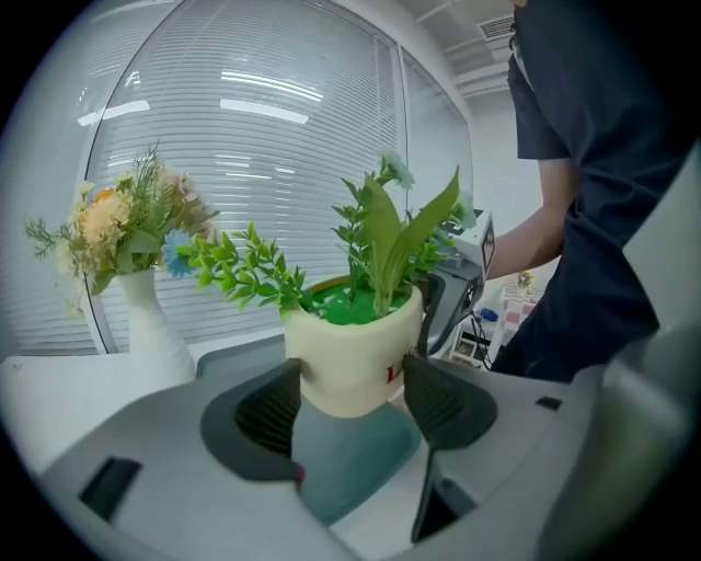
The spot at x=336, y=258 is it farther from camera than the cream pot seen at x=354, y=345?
yes
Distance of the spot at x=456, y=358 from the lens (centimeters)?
120 centimeters
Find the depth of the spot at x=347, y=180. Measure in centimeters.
47 centimeters
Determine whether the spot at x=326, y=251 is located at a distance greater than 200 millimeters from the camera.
yes
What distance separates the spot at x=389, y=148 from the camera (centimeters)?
54 centimeters
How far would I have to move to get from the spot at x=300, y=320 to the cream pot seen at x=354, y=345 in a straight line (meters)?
0.03 meters
